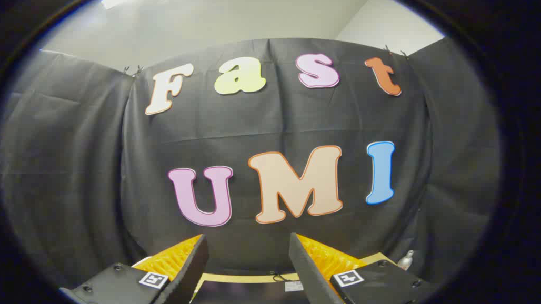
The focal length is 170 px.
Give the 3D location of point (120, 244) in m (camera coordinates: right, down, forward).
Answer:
(-0.843, 0.583, 0.544)

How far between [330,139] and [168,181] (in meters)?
0.724

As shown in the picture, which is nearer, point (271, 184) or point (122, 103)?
point (271, 184)

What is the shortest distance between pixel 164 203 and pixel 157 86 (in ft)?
2.405

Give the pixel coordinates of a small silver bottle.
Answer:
(406, 260)

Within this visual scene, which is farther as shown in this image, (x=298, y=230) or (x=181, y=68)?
(x=181, y=68)

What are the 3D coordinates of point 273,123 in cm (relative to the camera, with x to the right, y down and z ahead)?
(1.3, -13.0, 67.1)

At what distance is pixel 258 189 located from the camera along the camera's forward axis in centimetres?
63.4

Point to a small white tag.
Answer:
(293, 286)

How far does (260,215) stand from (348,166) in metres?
0.414

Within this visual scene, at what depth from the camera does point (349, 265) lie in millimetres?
75

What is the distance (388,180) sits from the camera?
645mm

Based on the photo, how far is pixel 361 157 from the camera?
2.141 ft

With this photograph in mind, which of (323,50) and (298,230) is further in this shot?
(323,50)

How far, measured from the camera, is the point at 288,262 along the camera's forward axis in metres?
0.603

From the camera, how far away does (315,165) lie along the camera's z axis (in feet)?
2.093

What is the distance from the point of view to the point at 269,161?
25.02 inches

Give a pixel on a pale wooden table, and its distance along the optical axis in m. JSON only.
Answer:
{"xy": [249, 276], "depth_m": 0.587}

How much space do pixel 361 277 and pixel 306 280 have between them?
0.043 meters

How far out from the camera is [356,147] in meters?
0.656

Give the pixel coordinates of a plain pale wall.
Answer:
(254, 9)
